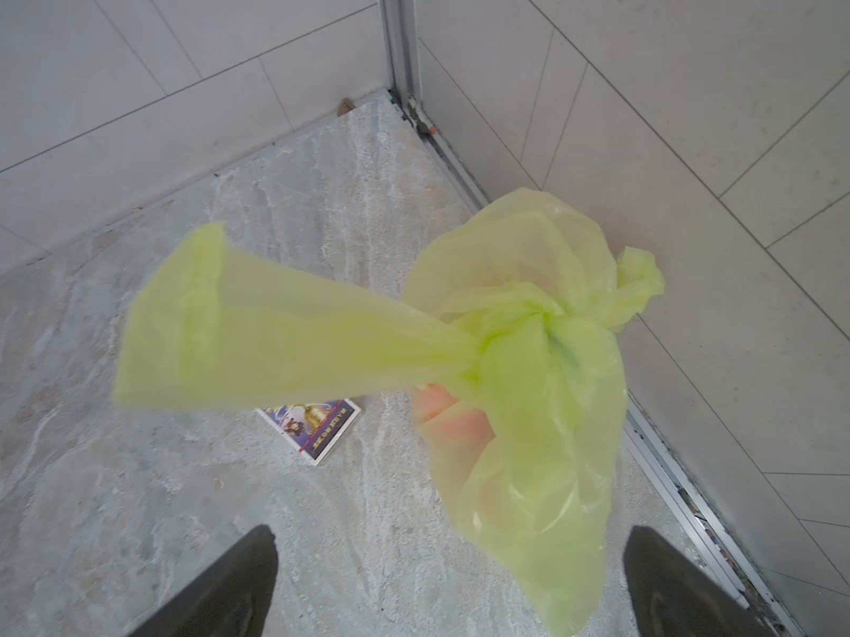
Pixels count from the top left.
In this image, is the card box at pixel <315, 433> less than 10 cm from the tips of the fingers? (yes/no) no
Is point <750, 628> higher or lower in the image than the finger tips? lower
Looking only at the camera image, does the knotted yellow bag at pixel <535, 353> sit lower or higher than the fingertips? higher
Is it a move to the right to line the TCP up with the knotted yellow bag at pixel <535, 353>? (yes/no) yes
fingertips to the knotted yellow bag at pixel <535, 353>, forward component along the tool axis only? 5.9 cm
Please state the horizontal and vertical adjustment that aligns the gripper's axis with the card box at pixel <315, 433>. 12.5 cm left / 13.0 cm down
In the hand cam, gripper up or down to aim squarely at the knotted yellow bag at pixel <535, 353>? up
